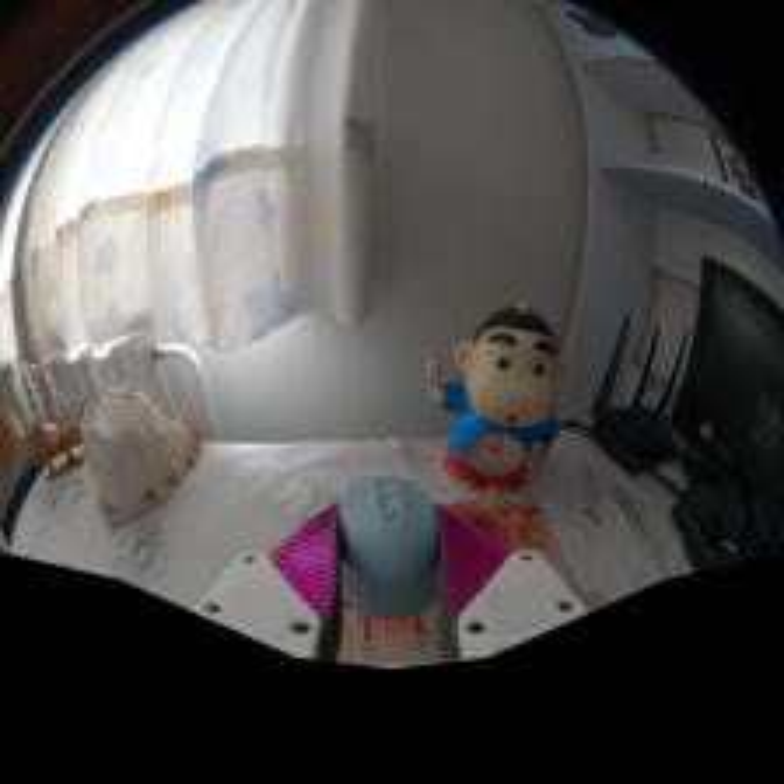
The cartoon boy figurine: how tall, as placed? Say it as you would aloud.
Twenty-one centimetres
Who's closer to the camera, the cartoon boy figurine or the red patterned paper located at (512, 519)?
The cartoon boy figurine
